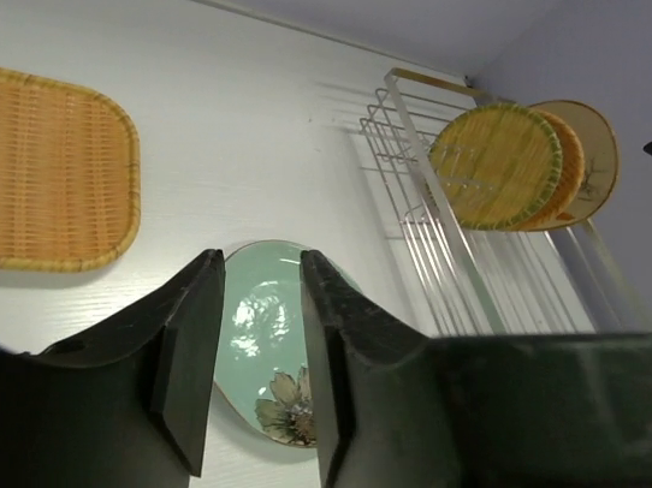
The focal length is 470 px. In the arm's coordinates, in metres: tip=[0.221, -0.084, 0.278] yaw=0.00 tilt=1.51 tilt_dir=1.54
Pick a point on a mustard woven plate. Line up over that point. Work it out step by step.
Mustard woven plate: at (15, 166)
Where the gripper would land: (101, 415)
Gap right in the picture ≈ -0.112 m
Gap up in the picture ≈ 0.177 m
Picture right, in the arm's axes = (cos(yaw), sin(yaw)) = (cos(0.00), sin(0.00)) = (1.000, 0.000)
Picture up, in the arm's axes = (-sin(yaw), cos(yaw)) = (0.000, 1.000)
Move = gap right * picture right + gap up * picture up = -0.112 * (1.000, 0.000) + 0.177 * (0.000, 1.000) = (-0.112, 0.177) m
Target = tip + move = (0.221, -0.084) + (-0.112, 0.177) = (0.109, 0.093) m
Length of the move = sqrt((-0.112)^2 + 0.177^2) = 0.209 m
Lined up already (within 0.02 m)? 0.209 >= 0.02, so no
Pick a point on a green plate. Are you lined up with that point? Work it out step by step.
Green plate: at (260, 374)
Where the gripper would land: (101, 415)
Gap right in the picture ≈ 0.127 m
Gap up in the picture ≈ 0.046 m
Picture right, in the arm's axes = (cos(yaw), sin(yaw)) = (cos(0.00), sin(0.00)) = (1.000, 0.000)
Picture up, in the arm's axes = (-sin(yaw), cos(yaw)) = (0.000, 1.000)
Move = gap right * picture right + gap up * picture up = 0.127 * (1.000, 0.000) + 0.046 * (0.000, 1.000) = (0.127, 0.046) m
Target = tip + move = (0.221, -0.084) + (0.127, 0.046) = (0.348, -0.038) m
Length of the move = sqrt(0.127^2 + 0.046^2) = 0.135 m
Lined up (within 0.02 m)? 0.135 >= 0.02, so no
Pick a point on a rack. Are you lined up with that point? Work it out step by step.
Rack: at (476, 283)
Where the gripper would land: (101, 415)
Gap right in the picture ≈ 0.340 m
Gap up in the picture ≈ 0.148 m
Picture right, in the arm's axes = (cos(yaw), sin(yaw)) = (cos(0.00), sin(0.00)) = (1.000, 0.000)
Picture up, in the arm's axes = (-sin(yaw), cos(yaw)) = (0.000, 1.000)
Move = gap right * picture right + gap up * picture up = 0.340 * (1.000, 0.000) + 0.148 * (0.000, 1.000) = (0.340, 0.148) m
Target = tip + move = (0.221, -0.084) + (0.340, 0.148) = (0.561, 0.064) m
Length of the move = sqrt(0.340^2 + 0.148^2) = 0.371 m
Lined up (within 0.02 m)? 0.371 >= 0.02, so no
